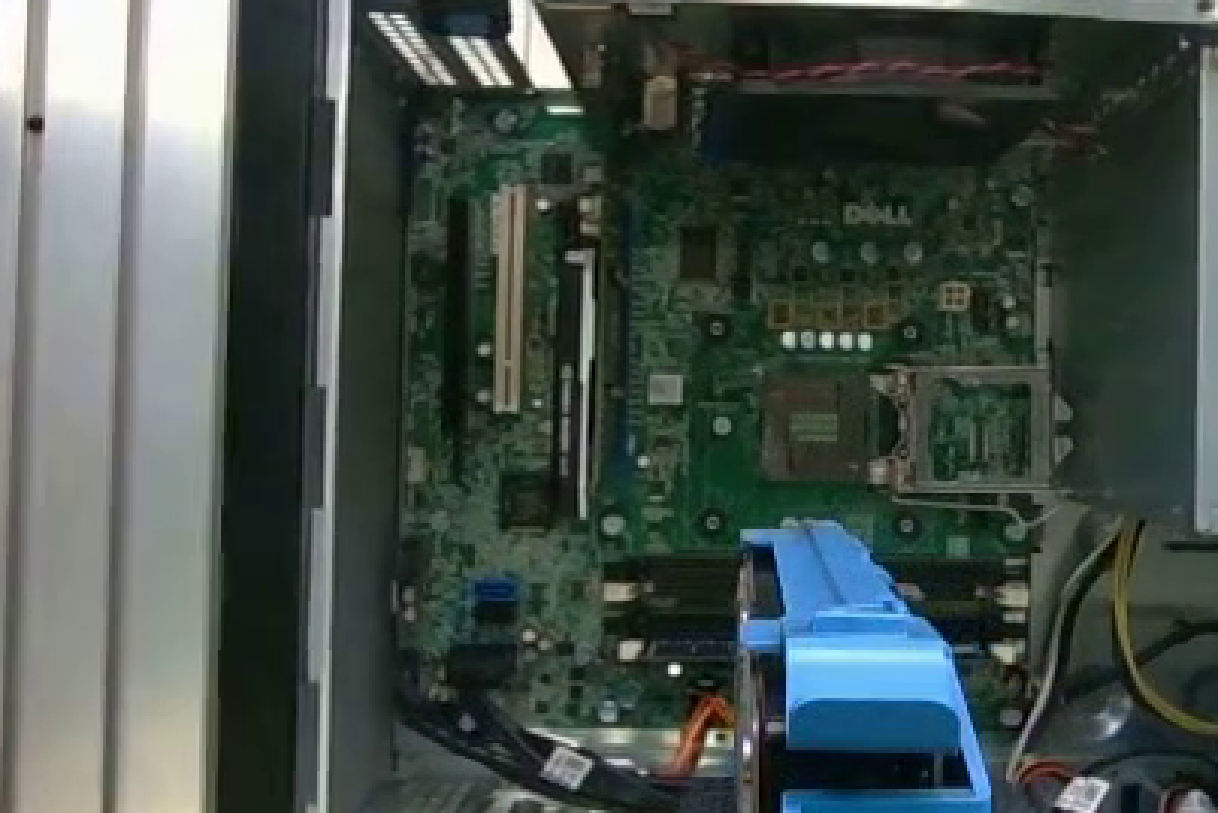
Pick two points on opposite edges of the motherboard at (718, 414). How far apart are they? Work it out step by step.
Real span ≈ 24.5 cm
Edge pixels: (407, 408), (1053, 422)
Apparent span = √((1053 − 407)² + (422 − 408)²) = 646 px
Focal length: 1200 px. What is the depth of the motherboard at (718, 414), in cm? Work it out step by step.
Depth = focal length × real span / apparent span = 1200 × 24.5 / 646 = 45.5 cm
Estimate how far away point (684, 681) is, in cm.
45.7
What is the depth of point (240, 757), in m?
0.30
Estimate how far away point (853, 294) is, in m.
0.47
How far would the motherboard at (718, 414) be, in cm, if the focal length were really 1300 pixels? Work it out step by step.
Depth = focal length × real span / apparent span = 1300 × 24.5 / 646 = 49.3 cm
